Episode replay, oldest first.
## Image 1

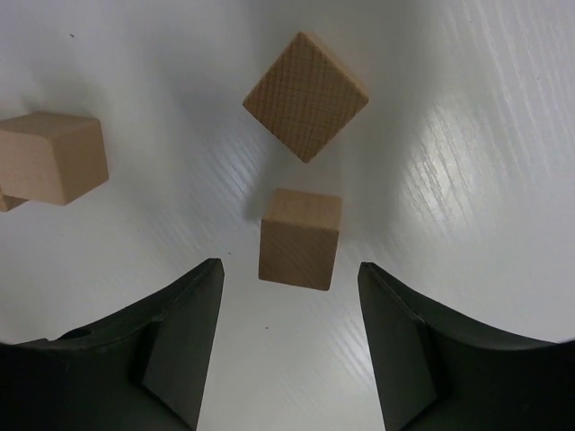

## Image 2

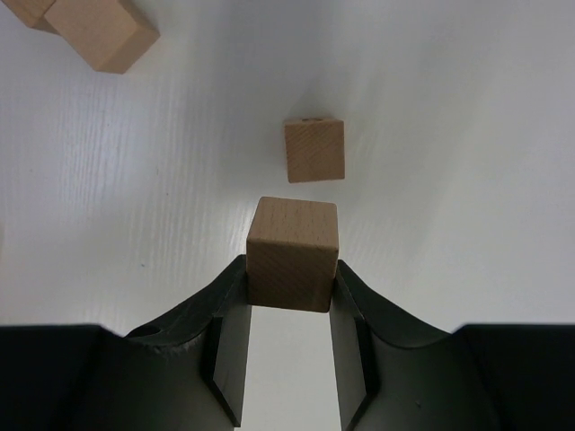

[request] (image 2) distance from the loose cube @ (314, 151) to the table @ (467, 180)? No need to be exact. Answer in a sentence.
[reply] Between the loose cube @ (314, 151) and the table @ (467, 180), the distance is 11 centimetres.
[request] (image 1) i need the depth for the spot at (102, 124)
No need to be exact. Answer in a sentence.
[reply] The scene depth at the spot at (102, 124) is 16 centimetres.
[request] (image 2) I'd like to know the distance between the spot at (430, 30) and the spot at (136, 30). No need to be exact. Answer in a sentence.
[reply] Going straight from the spot at (430, 30) to the spot at (136, 30) covers 15 centimetres.
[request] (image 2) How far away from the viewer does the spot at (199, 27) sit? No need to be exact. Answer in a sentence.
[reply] The depth of the spot at (199, 27) is 18 centimetres.
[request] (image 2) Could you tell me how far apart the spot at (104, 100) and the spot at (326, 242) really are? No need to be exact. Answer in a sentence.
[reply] Taking depth into account, the spot at (104, 100) and the spot at (326, 242) are 15 centimetres apart.
